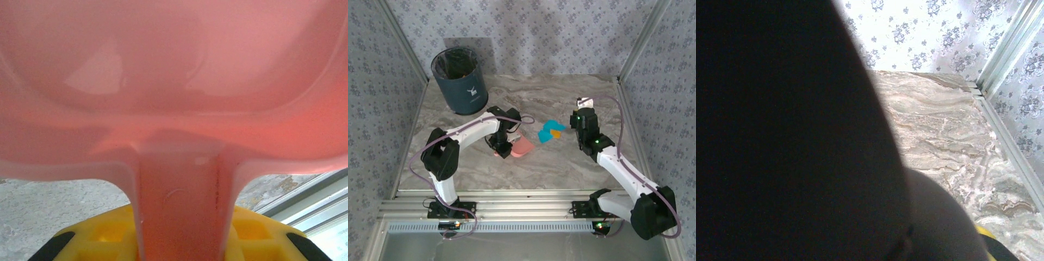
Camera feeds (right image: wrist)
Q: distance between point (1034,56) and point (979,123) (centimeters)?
18.0

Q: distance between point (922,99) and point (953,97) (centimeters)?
8.0

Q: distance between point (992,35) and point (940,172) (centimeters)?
35.8

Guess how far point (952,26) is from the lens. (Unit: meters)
0.462

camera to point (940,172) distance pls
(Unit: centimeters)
35.7

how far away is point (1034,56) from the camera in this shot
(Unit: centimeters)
44.1

